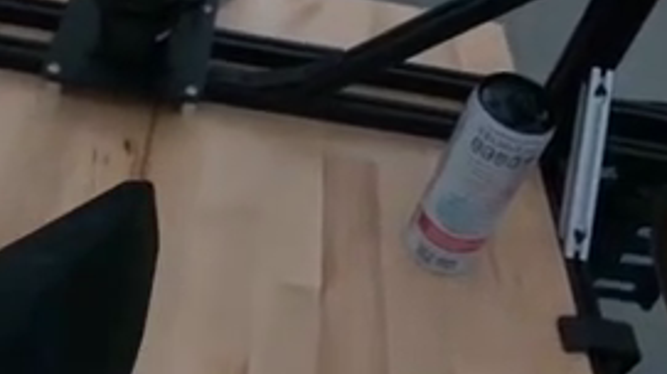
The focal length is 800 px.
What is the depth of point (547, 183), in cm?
69.7
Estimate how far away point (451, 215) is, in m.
0.554
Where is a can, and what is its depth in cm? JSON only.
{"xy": [500, 141], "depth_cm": 50.2}
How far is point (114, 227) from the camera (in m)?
0.088
